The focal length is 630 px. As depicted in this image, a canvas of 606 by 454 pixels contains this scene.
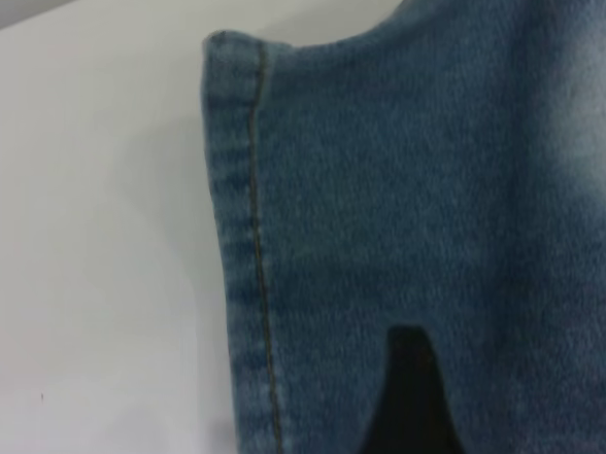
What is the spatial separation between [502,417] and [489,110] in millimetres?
104

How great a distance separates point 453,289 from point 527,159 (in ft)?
0.168

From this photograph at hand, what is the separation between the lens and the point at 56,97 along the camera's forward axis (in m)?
0.263

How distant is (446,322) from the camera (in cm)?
20.9

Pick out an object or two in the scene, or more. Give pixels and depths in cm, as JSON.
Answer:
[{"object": "hem", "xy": [255, 236], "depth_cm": 22.4}]

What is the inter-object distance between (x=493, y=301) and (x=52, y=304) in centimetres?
16.2

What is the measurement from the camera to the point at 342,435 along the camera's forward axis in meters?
0.206

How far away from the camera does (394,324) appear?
0.690ft

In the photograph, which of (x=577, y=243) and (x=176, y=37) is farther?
(x=176, y=37)

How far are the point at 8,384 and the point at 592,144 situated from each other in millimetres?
223

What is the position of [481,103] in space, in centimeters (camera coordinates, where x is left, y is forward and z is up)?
(-6.3, 22.3, 4.4)

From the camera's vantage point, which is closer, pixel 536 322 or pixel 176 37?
pixel 536 322

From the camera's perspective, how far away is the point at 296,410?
0.209 meters

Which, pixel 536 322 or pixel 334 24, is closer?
pixel 536 322

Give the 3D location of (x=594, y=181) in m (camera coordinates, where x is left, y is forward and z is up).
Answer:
(-0.095, 0.207, 0.015)

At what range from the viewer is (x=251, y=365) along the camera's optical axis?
21.6cm

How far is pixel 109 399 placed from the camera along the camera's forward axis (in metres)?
0.234

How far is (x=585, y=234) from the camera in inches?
8.04
